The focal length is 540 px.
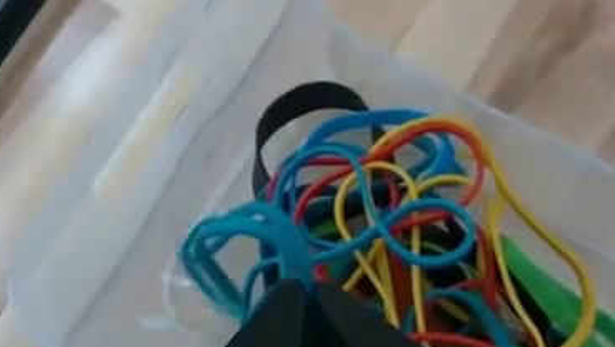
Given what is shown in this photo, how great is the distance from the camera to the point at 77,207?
0.841 feet

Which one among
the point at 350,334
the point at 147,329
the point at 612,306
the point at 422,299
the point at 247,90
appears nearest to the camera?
the point at 350,334

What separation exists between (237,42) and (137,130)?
0.212 ft

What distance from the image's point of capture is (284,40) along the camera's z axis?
0.255 metres

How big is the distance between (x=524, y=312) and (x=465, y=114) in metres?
0.091

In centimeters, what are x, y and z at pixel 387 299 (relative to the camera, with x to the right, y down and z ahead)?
(2.4, 3.9, 16.5)

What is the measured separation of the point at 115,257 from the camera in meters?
0.245

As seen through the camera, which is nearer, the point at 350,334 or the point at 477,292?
the point at 350,334

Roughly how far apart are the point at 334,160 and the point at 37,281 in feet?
0.528

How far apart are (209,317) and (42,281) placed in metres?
0.090

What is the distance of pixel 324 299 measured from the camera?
9.5cm

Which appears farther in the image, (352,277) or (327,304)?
(352,277)

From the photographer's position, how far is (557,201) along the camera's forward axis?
211mm

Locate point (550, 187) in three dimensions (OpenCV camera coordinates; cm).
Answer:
(9.1, 0.6, 21.3)

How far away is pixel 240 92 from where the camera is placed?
0.830ft

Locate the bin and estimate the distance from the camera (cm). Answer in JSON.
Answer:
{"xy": [140, 222], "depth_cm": 24.7}

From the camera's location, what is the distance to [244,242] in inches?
9.09

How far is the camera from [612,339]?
0.187m
